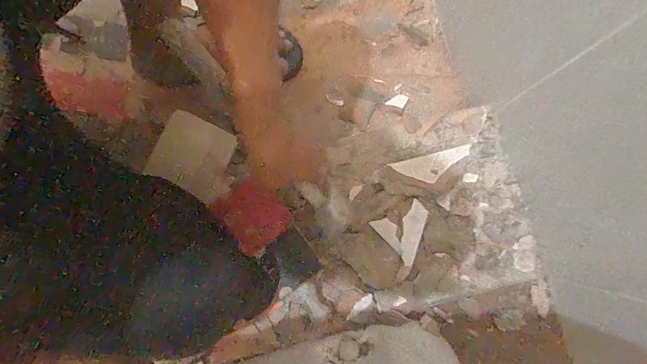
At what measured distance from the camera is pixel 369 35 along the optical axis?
64.6 cm

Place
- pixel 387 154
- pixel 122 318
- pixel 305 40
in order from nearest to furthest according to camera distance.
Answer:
pixel 122 318, pixel 387 154, pixel 305 40

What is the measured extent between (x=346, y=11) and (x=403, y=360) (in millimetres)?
581

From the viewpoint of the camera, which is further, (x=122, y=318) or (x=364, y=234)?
(x=364, y=234)

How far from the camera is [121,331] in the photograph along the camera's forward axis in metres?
0.42

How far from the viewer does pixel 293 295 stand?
47.9 cm

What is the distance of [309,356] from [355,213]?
8.14 inches

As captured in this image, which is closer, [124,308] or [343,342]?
[124,308]

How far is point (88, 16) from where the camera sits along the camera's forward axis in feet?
2.18

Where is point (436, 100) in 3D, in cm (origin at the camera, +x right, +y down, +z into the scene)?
(19.7, -14.3, 62.9)

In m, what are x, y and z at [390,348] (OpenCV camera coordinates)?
(0.091, 0.225, 0.486)

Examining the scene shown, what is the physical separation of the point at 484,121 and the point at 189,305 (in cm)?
48.8

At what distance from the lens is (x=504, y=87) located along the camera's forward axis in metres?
0.61

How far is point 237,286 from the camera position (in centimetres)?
47.1

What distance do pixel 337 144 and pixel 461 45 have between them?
30.7cm

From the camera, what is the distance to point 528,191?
525mm

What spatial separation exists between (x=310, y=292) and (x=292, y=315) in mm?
60

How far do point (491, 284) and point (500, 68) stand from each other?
36.1cm

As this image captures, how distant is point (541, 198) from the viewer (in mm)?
517

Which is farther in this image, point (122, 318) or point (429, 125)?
point (429, 125)

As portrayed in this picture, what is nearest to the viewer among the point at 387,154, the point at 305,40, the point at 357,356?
the point at 357,356

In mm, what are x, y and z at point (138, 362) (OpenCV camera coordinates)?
(-219, 213, 425)

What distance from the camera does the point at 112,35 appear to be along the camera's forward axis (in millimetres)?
691
